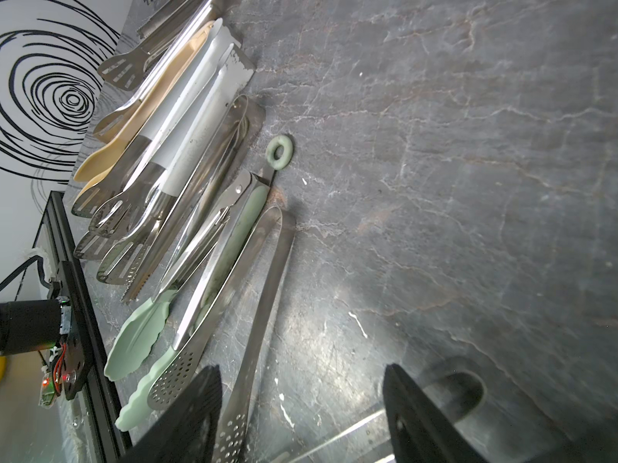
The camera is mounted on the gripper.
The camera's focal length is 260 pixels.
Checking: how far is the point at <561, 168> from my camera right now?
1: 5 cm
2: 11 cm
3: 23 cm
4: 2 cm
2: 11 cm
Quick one: depth of the point at <416, 360>?
1: 13 cm
2: 4 cm
3: 7 cm
4: 2 cm
1: 13 cm
Which is closer to the camera if you compare the point at <0, 59> and the point at <249, 258>?
1: the point at <0, 59>
2: the point at <249, 258>
2: the point at <249, 258>
How far from the point at <249, 258> is the point at <561, 168>?
1: 28 cm
2: 17 cm
3: 45 cm
2: 17 cm
depth from camera for the point at <247, 32>
1: 12 cm
2: 24 cm
2: 24 cm
